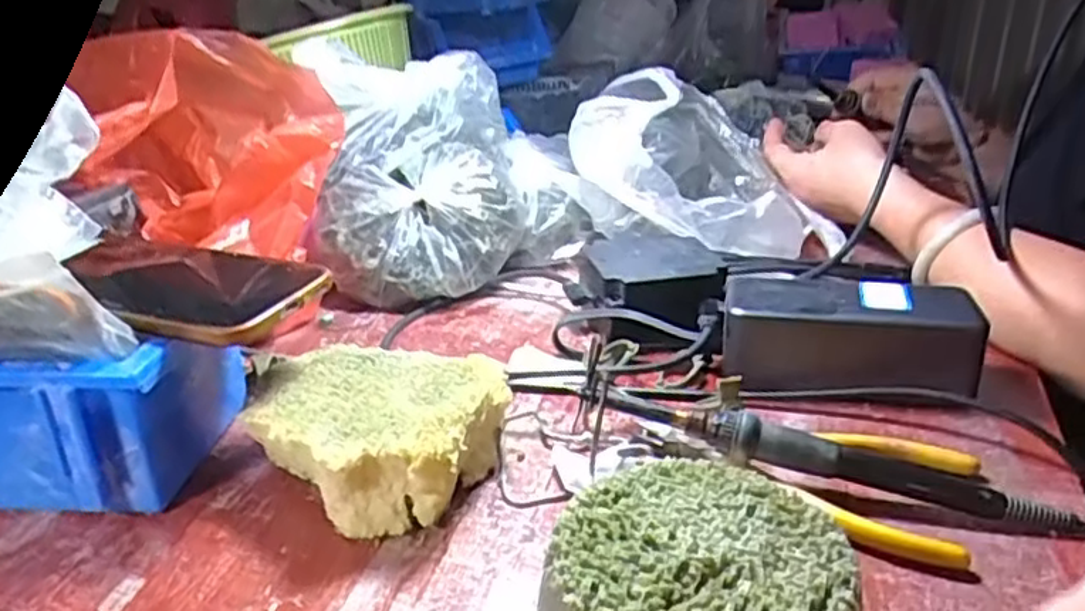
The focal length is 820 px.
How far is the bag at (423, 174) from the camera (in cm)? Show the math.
Edge pixels: (409, 62), (409, 304)
Physical span: about 17.6 cm
Apparent span = 304 - 62 = 242 px
Depth = focal length * physical span / apparent span = 820 * 17.6 / 242 = 59.6 cm
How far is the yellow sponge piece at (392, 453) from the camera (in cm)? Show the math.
Edge pixels: (239, 419), (504, 419)
Physical span: about 12.4 cm
Apparent span = 504 - 239 = 265 px
Depth = focal length * physical span / apparent span = 820 * 12.4 / 265 = 38.4 cm
